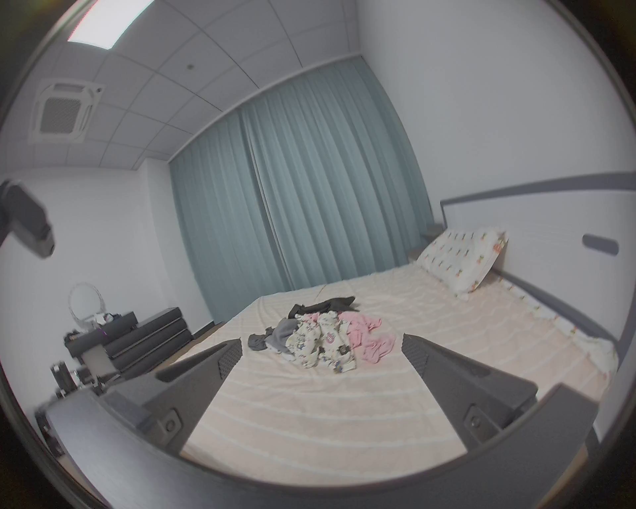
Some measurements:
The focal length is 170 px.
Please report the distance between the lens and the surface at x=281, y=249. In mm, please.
1938 mm
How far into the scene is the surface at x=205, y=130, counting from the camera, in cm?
191.3 cm
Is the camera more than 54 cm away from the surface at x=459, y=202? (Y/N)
Y
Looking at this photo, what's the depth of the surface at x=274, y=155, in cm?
176.0 cm
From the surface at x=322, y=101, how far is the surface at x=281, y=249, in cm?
176.3 cm
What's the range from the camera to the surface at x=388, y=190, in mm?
1595 mm
